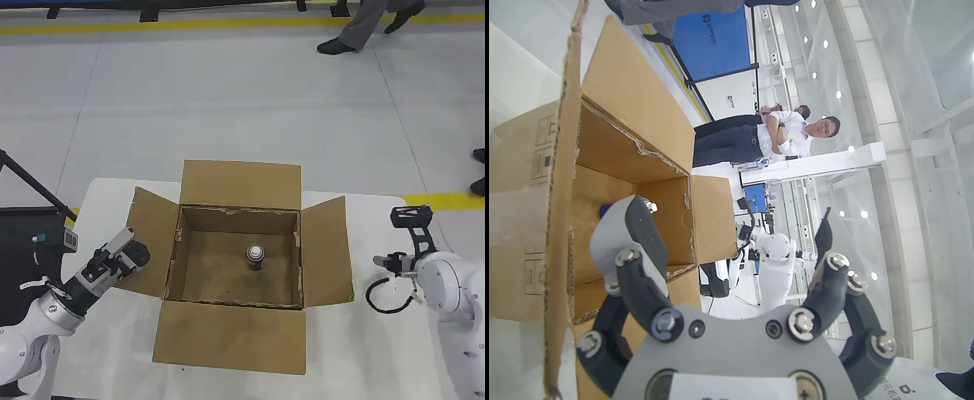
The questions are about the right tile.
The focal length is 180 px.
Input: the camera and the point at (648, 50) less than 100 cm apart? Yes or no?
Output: No
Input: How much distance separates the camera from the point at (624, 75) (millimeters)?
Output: 245 mm
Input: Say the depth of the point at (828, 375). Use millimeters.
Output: 49 mm
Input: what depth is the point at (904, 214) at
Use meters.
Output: 3.711 m
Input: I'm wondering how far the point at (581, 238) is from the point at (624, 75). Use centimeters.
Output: 28.5 cm
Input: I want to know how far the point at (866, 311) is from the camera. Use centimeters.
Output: 7.0 cm
